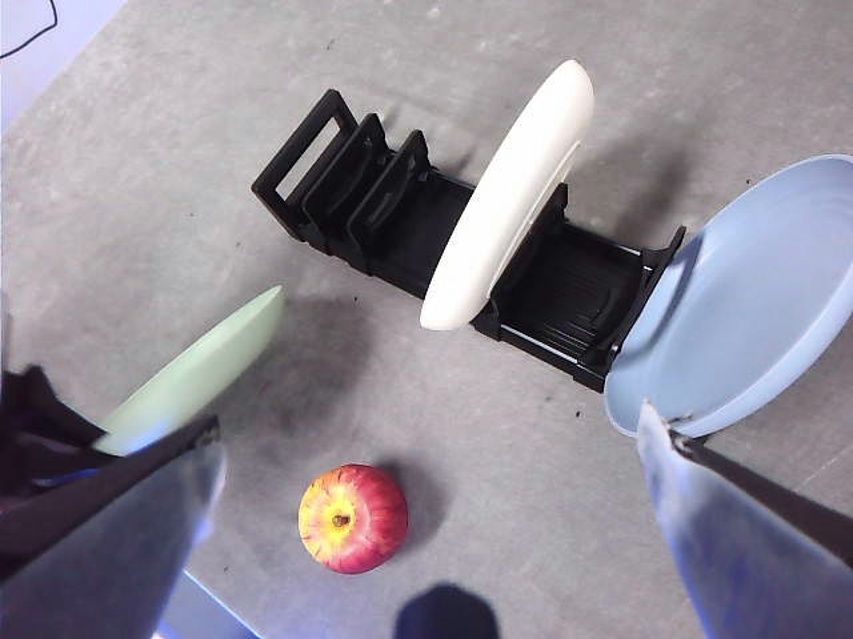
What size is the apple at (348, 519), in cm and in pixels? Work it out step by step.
True span ≈ 7.2 cm
Edges: (299, 519), (407, 519)
Span in pixels = 407 - 299 = 108 px
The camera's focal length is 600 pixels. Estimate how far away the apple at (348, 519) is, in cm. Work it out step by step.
Distance = focal length * true span / span in pixels = 600 * 7.2 / 108 = 40.0 cm
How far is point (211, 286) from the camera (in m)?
0.57
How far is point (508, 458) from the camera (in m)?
0.45
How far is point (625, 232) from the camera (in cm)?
49.9
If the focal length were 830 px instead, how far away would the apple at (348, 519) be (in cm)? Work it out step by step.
Distance = focal length * true span / span in pixels = 830 * 7.2 / 108 = 55.3 cm
